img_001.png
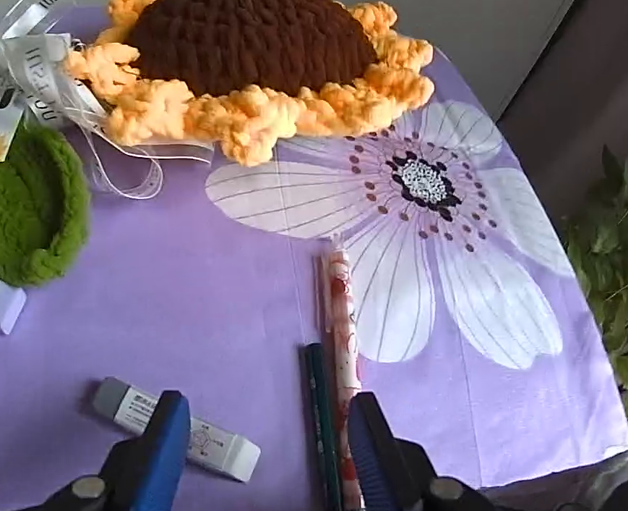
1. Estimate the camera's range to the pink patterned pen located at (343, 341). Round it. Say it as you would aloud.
seven inches
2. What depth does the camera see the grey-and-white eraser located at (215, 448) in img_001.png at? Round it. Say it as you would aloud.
six inches
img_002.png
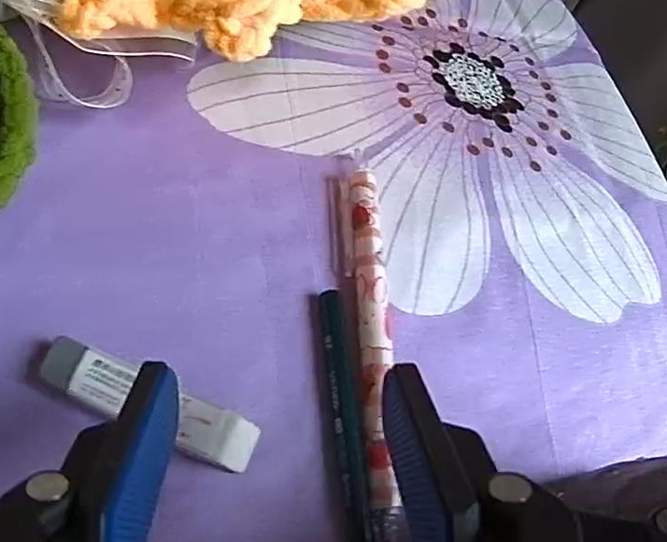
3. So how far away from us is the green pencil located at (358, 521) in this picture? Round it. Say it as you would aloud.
six inches
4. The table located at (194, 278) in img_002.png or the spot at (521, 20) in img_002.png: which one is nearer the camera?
the table located at (194, 278) in img_002.png
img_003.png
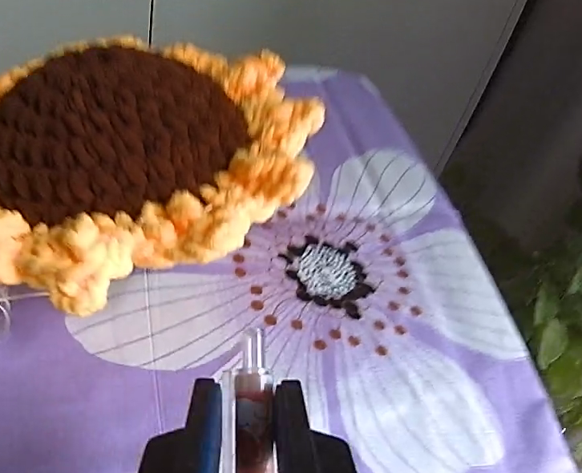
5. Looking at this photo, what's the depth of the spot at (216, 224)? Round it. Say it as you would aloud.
seven inches
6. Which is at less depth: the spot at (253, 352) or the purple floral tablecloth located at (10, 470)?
the purple floral tablecloth located at (10, 470)
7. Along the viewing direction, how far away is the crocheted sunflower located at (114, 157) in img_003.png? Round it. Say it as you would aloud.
seven inches
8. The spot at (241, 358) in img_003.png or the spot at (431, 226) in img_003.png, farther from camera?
the spot at (431, 226) in img_003.png
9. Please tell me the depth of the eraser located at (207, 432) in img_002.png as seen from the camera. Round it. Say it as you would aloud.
six inches
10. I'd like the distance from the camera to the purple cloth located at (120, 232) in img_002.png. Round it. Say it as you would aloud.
seven inches
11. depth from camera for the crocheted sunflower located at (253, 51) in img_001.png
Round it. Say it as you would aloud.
seven inches
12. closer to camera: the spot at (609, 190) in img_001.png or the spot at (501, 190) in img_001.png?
the spot at (501, 190) in img_001.png
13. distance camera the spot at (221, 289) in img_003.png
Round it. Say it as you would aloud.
nine inches
